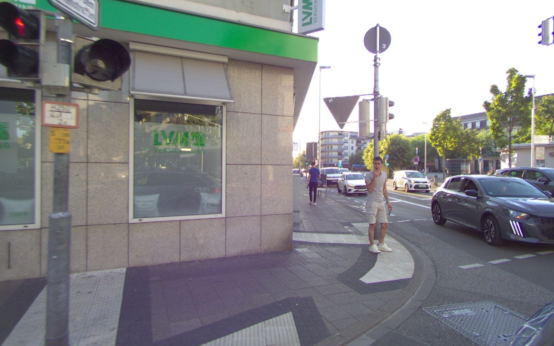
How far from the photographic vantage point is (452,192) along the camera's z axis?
27.7 feet

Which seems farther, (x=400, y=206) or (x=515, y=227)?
(x=400, y=206)

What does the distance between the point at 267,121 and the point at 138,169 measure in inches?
89.0

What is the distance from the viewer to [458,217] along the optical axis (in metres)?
8.21

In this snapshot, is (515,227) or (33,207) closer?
(33,207)

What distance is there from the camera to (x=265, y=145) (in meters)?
5.61

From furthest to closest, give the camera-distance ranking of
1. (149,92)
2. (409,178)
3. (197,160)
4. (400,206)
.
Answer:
(409,178) → (400,206) → (197,160) → (149,92)

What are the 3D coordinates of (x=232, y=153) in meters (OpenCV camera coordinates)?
(-0.77, -0.32, 5.37)

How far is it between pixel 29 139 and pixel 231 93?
9.51 ft

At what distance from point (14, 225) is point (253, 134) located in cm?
356

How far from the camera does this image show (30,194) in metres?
4.30

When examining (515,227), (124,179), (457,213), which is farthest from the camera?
(457,213)

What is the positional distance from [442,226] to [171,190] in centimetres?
724

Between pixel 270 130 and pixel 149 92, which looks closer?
pixel 149 92

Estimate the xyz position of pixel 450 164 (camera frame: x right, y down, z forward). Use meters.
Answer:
(20.35, -0.97, 36.85)

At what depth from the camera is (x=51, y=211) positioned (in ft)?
14.3

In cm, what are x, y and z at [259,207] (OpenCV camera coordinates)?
(-31, 58, 560)

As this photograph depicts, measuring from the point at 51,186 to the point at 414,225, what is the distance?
8.41 metres

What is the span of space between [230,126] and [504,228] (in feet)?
18.9

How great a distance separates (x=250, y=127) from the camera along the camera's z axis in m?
5.49

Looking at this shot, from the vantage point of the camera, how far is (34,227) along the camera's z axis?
429 cm

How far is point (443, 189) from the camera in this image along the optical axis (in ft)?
29.1

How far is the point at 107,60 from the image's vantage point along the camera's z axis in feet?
9.02
